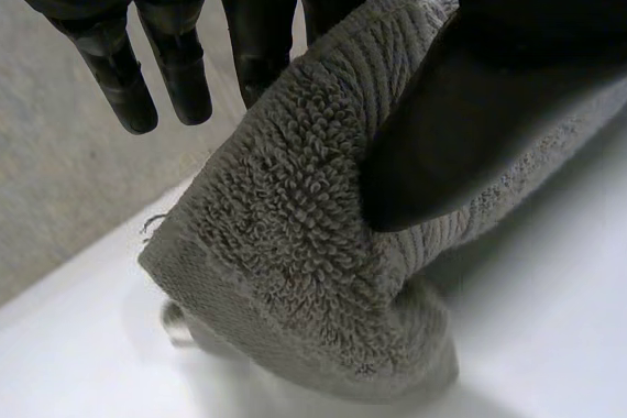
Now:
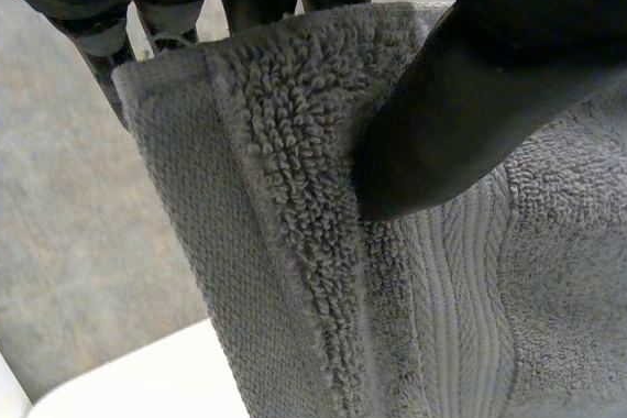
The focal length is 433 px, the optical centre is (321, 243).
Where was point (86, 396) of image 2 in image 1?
out of view
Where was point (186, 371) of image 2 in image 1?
[61, 303]
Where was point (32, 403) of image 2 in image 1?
out of view
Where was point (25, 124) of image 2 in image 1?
out of view
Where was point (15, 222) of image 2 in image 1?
out of view
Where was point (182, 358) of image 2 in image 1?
[57, 292]
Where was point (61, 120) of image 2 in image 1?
out of view
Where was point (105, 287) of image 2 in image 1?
out of view
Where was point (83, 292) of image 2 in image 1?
out of view
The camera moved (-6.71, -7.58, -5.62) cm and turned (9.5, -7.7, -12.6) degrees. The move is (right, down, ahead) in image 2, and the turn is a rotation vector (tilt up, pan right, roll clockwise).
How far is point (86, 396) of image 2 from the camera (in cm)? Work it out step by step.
Same point in image 1: out of view, so can't triangulate
Depth ≈ 58.1 cm
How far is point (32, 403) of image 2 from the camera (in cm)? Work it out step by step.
Same point in image 1: out of view, so can't triangulate
Depth ≈ 63.3 cm
